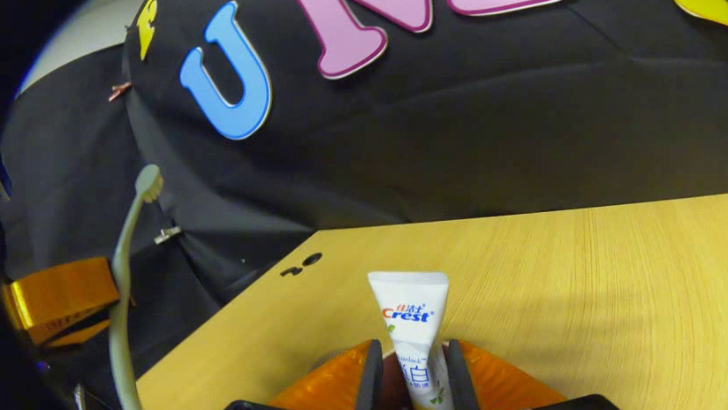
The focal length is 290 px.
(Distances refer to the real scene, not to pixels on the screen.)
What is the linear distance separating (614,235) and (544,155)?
0.148 m

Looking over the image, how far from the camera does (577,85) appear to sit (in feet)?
0.727

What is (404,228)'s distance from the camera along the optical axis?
55.2 centimetres

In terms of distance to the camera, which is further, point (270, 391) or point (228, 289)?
point (228, 289)

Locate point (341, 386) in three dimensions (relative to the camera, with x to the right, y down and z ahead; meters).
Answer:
(-0.012, 0.080, 0.090)

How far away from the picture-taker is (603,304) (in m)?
0.173

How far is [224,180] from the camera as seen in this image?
2.435 feet

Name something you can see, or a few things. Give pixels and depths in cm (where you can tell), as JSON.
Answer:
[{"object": "wooden desktop", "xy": [620, 307], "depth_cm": 15.7}, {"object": "toothpaste tube", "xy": [412, 332], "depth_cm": 11.1}, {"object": "toothbrush", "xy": [123, 297]}]

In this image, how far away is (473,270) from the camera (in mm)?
329

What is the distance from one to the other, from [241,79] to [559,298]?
0.619 m

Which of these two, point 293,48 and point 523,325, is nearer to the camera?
point 523,325

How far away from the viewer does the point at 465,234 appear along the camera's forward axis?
420mm

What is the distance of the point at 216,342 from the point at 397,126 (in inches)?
21.84

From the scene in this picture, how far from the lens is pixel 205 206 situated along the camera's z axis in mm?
816

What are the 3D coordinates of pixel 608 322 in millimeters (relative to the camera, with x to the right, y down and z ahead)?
(202, 114, 153)

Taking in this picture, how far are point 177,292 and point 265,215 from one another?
0.525m

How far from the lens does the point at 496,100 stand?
0.956 feet

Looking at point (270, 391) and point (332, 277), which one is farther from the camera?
point (332, 277)
